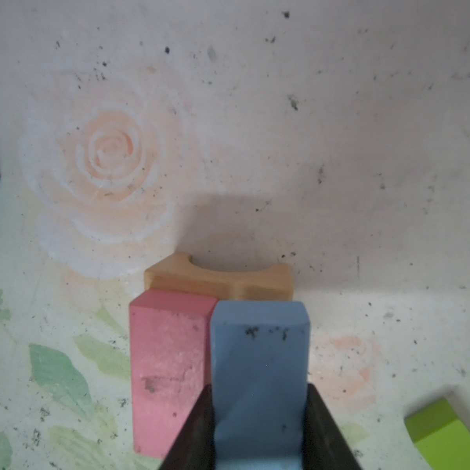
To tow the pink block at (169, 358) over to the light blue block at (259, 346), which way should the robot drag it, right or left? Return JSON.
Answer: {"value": "right"}
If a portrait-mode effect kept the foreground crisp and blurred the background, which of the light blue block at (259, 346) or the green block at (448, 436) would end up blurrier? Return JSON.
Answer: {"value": "the green block"}
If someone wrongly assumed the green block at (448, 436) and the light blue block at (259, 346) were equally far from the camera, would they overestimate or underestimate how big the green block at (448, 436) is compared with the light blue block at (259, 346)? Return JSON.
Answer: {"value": "underestimate"}
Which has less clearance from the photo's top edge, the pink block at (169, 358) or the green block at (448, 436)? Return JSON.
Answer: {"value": "the pink block"}
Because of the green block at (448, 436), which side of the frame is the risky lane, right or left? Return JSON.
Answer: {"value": "right"}
